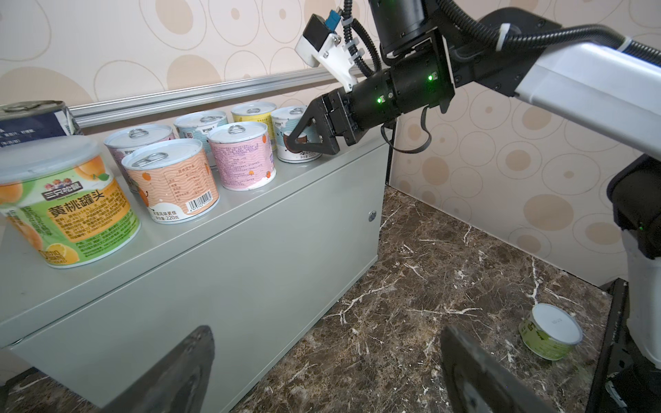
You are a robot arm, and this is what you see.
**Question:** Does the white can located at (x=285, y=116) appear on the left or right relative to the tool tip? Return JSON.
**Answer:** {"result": "left"}

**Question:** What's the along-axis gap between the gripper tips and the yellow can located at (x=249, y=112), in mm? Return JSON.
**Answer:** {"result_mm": 331}

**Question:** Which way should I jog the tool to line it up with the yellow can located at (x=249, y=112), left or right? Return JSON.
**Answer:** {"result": "left"}

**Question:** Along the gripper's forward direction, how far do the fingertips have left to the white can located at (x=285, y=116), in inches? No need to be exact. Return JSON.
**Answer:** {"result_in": 11}

